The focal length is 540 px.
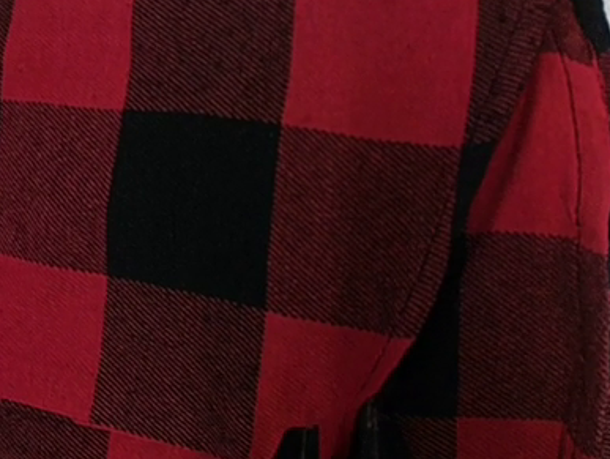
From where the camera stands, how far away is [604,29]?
10.2 centimetres

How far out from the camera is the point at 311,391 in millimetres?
109

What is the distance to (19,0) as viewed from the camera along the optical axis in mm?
121

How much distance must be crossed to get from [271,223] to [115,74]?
51 mm

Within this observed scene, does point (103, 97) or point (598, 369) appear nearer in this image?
point (598, 369)

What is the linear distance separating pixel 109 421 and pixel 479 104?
10.6 cm

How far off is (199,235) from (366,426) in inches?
2.03

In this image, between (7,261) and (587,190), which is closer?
(587,190)

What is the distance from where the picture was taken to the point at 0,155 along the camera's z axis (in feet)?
0.404

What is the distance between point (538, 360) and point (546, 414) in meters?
0.012

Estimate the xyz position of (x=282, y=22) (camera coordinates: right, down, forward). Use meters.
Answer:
(-0.005, -0.043, 0.109)

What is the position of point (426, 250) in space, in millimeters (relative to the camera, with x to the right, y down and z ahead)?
(24, 4, 104)

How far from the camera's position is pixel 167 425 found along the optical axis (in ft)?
0.373

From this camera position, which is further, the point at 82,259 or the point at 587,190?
the point at 82,259

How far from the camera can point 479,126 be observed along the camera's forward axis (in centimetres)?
10.1

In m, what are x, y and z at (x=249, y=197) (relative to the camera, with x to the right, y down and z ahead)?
(-0.011, -0.006, 0.111)

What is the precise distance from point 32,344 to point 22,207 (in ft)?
0.110

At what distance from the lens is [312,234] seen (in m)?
0.109

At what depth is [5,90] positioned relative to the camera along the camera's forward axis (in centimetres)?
12.3

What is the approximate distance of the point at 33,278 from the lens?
0.121m

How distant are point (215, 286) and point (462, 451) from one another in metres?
0.062
